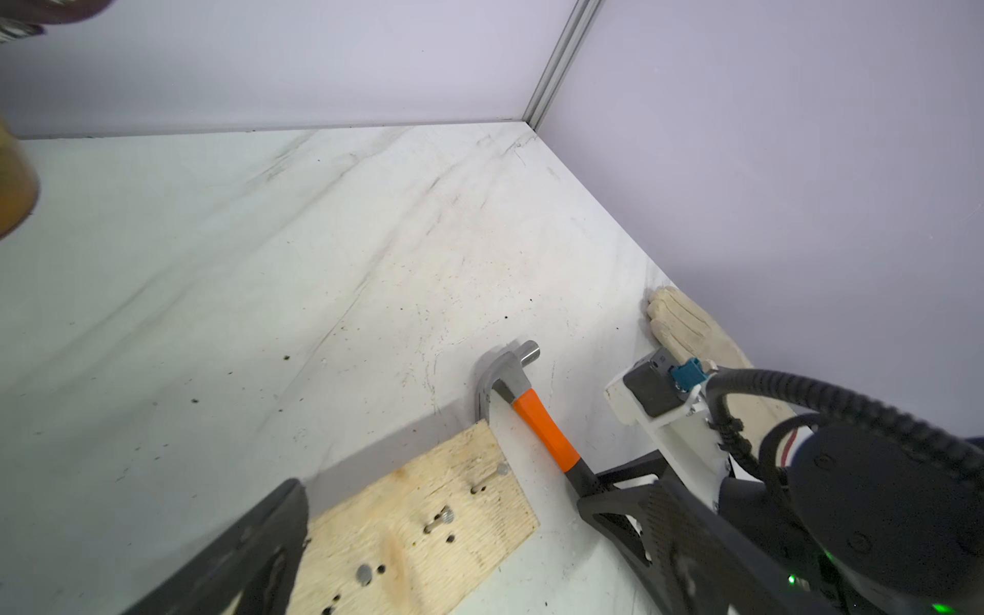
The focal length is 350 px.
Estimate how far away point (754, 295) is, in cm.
57.5
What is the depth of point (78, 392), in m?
0.21
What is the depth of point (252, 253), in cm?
31.2
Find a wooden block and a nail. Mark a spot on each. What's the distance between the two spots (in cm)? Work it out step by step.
Wooden block: pixel (370, 532), depth: about 20.4 cm
Nail: pixel (504, 466), depth: about 25.9 cm
Gap in the image plane: about 8.3 cm
Depth gap = 25.9 - 20.4 = 5.5 cm
Total distance = sqrt(gap in the image plane^2 + depth gap^2) = sqrt(8.3^2 + 5.5^2) = 10.0 cm
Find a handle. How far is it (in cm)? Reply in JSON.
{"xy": [528, 404], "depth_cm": 32.3}
